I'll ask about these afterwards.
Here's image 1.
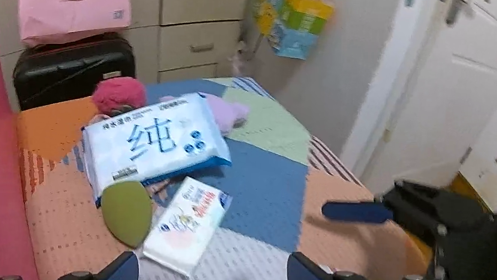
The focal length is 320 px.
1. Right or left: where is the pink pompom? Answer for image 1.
left
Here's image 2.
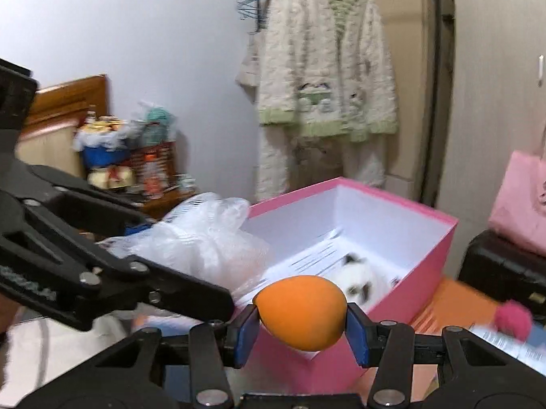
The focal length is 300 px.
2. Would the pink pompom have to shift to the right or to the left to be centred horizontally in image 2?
left
